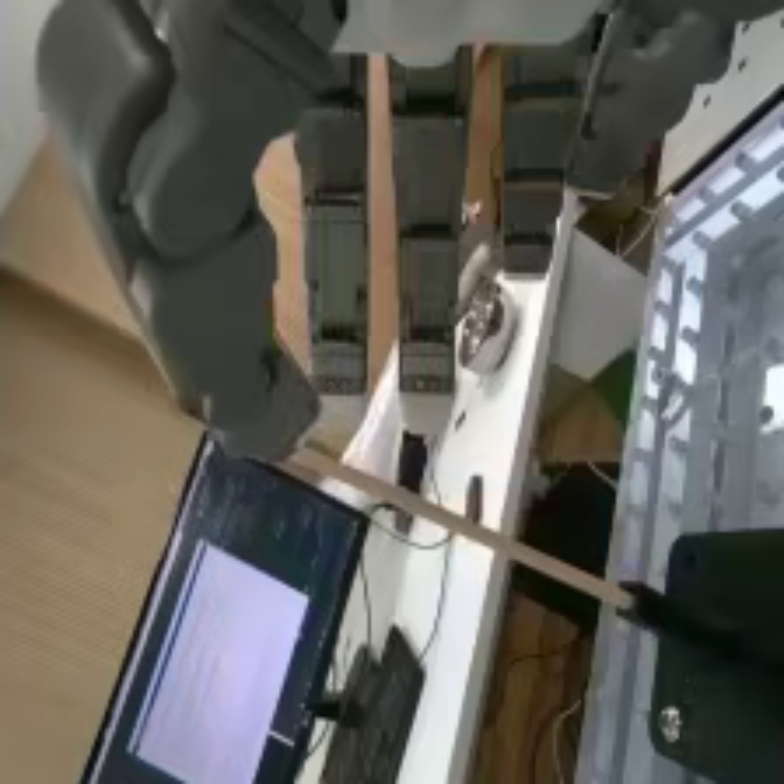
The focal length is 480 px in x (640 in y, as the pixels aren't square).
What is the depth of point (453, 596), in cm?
61.7
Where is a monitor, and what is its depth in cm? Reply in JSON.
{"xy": [225, 663], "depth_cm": 81.2}
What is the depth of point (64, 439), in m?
2.328
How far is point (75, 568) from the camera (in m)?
2.241
